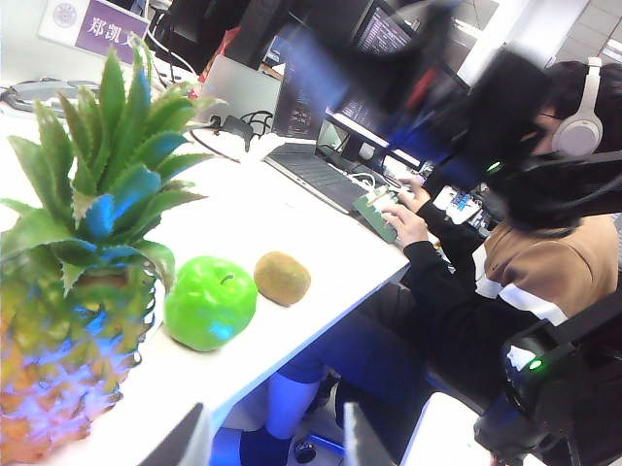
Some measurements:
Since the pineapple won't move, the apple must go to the left in the image to meet it.
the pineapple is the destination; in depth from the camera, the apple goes closer
